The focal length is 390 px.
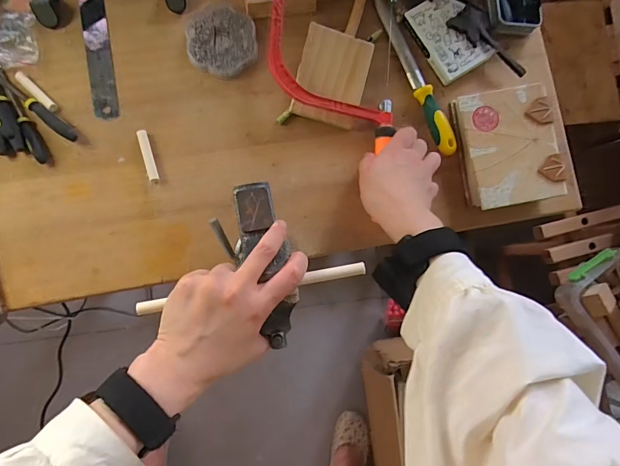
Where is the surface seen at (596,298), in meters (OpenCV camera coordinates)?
(0.456, 0.105, 0.615)

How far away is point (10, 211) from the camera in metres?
0.400

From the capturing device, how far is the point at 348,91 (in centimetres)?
43.0

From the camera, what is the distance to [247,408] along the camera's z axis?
102.7cm

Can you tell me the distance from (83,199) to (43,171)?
52 mm

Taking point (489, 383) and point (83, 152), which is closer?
point (489, 383)

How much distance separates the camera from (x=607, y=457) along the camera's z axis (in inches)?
7.47

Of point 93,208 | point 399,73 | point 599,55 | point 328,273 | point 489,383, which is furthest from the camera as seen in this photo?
point 599,55

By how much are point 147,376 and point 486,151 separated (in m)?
0.392

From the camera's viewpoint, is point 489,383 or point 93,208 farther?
point 93,208

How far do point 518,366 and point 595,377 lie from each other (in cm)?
6.8

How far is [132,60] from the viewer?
16.64 inches

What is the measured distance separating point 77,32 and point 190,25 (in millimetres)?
122

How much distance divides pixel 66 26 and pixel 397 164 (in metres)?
0.386

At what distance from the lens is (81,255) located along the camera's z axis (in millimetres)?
399

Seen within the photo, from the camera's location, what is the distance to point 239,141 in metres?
0.429

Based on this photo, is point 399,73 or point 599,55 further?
point 599,55

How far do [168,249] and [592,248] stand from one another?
728 mm

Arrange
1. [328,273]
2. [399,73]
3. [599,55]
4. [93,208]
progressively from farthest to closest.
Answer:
[599,55], [399,73], [93,208], [328,273]

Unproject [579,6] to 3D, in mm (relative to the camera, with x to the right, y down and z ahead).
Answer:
(631, -529, 902)

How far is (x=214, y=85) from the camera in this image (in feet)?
1.412

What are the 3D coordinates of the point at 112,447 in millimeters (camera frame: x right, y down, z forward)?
(-125, 136, 245)

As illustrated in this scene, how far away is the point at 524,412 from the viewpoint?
0.710ft
